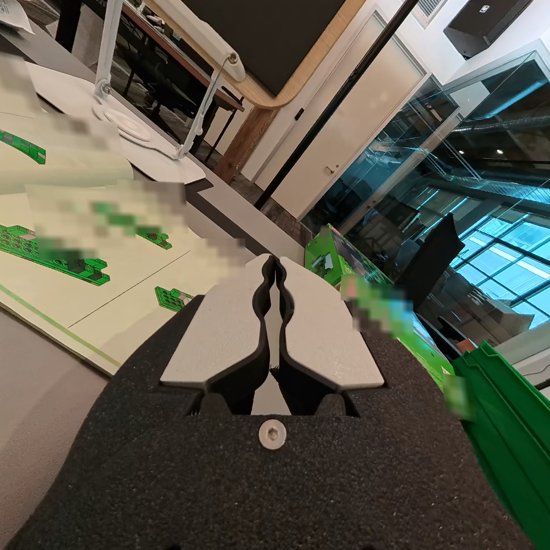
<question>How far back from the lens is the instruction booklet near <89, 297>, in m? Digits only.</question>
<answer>0.15</answer>
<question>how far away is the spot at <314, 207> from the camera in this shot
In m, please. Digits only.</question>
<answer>3.78</answer>
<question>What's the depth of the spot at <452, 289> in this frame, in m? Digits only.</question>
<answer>3.23</answer>
